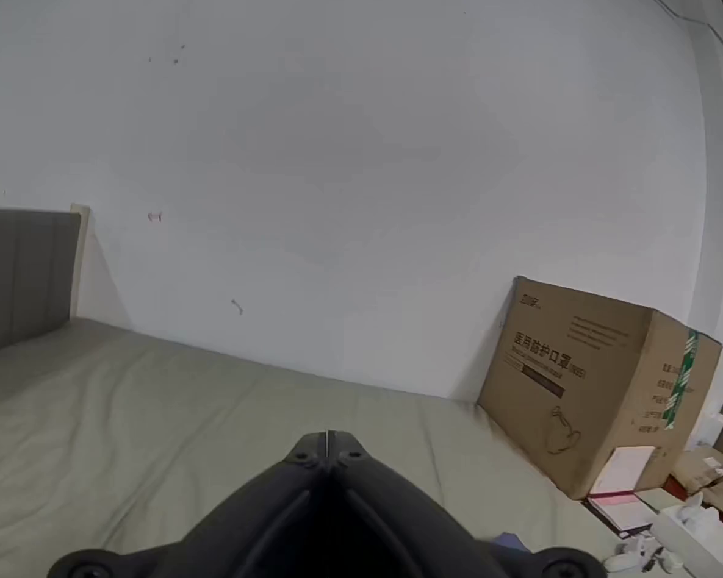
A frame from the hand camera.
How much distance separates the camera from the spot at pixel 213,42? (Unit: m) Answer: About 0.909 m
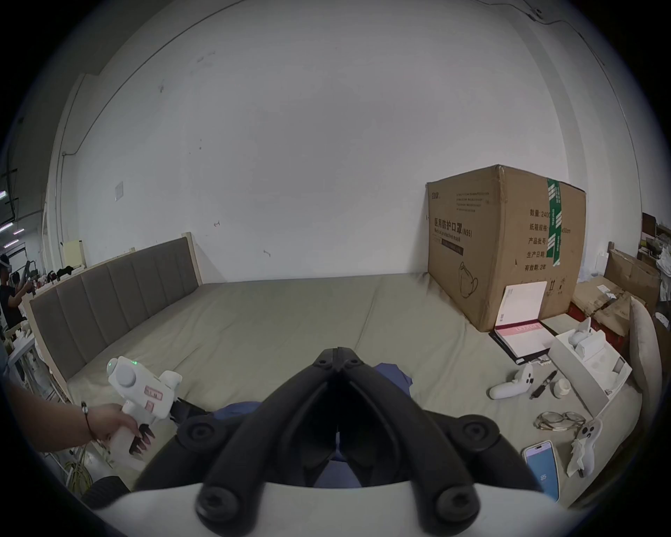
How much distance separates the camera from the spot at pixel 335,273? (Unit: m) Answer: About 1.127 m
